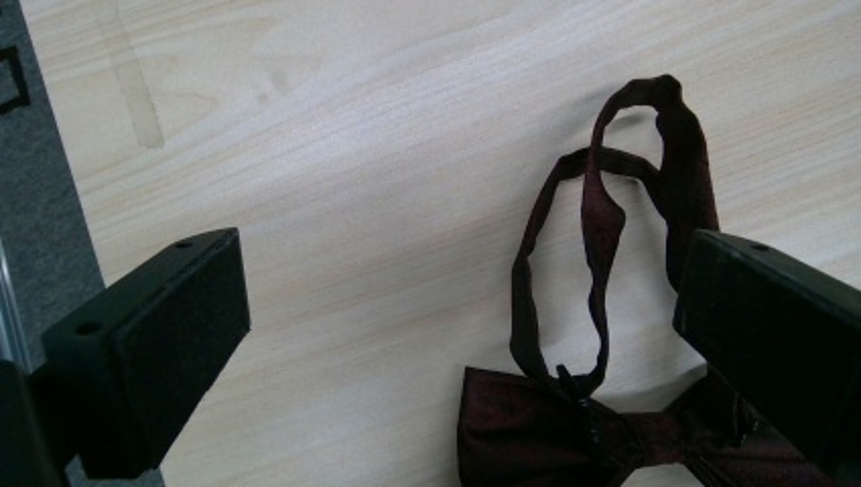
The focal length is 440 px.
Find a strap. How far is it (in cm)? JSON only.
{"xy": [677, 185], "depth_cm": 14.6}
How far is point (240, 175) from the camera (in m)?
0.16
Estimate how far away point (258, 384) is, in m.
0.15
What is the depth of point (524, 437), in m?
0.14
